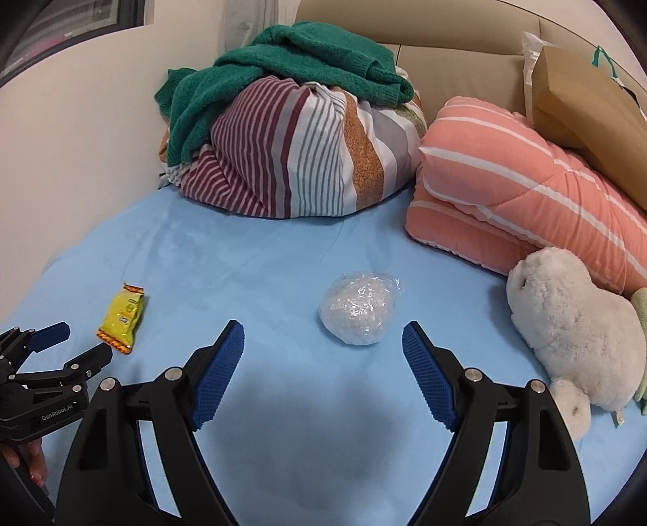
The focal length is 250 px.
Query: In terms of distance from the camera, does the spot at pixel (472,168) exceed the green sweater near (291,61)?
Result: no
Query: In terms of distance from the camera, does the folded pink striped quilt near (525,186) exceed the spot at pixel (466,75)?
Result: no
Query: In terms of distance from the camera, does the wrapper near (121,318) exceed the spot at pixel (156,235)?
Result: no
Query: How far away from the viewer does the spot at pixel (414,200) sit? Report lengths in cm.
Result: about 33.0 cm
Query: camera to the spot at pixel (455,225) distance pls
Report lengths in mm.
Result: about 282 mm
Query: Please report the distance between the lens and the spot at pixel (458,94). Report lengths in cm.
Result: about 48.0 cm
